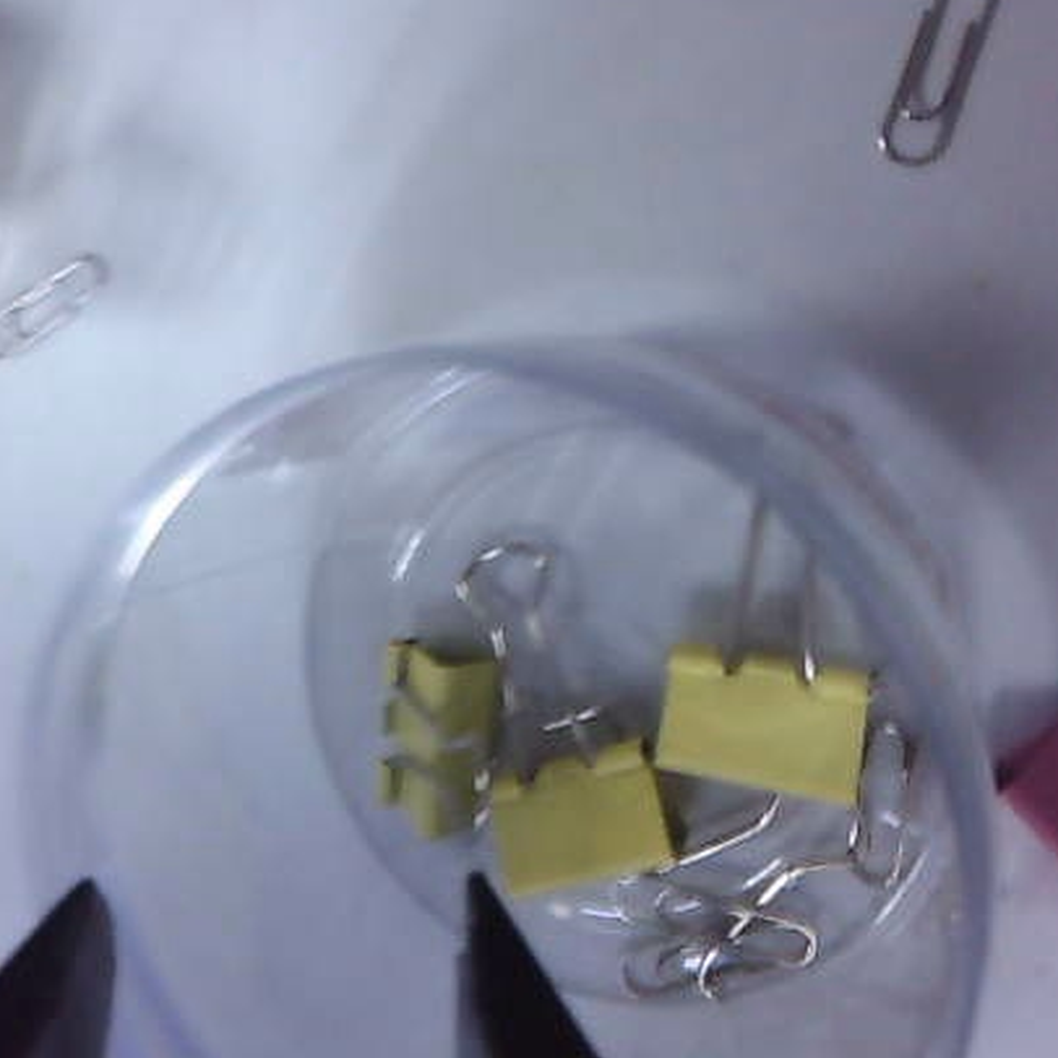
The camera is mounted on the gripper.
Which side of the frame, left or right, holds the yellow clip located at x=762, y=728?
A: left
B: right

B: right

The yellow clip sits toward which compass direction, west or east, if this photo was taken with the camera level and looking north?
A: west
B: east

B: east

